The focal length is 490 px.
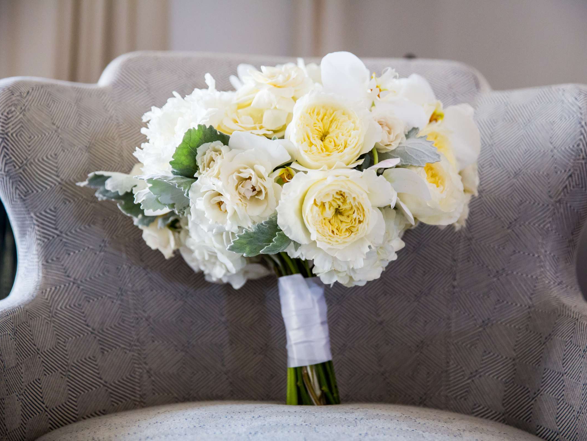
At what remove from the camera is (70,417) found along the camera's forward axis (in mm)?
680

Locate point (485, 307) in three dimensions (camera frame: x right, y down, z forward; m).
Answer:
(0.31, 0.14, 0.79)

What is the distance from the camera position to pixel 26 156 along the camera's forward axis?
2.31 feet

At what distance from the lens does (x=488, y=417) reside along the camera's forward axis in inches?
29.6

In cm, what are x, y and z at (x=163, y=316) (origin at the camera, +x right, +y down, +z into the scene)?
(-21, 15, 79)

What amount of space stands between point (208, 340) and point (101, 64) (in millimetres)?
969

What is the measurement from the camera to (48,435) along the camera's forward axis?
61cm

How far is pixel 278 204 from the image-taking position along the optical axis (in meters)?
0.52

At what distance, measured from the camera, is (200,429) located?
1.70 feet

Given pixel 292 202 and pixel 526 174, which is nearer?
pixel 292 202

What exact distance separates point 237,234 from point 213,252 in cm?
12

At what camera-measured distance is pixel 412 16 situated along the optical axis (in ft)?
5.23

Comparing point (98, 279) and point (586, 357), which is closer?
point (586, 357)

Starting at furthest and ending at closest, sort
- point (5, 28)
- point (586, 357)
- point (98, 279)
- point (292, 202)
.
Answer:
point (5, 28) → point (98, 279) → point (586, 357) → point (292, 202)

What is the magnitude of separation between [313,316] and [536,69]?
118 centimetres

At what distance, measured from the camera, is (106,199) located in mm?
732

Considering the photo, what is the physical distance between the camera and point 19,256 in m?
0.75

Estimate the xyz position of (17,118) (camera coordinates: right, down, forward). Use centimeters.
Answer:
(-39, -14, 70)

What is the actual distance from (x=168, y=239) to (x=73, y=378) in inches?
9.3

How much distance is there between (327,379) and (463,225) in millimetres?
276

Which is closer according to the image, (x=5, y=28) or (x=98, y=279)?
(x=98, y=279)

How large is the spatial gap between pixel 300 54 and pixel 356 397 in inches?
44.6

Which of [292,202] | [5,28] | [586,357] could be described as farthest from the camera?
[5,28]
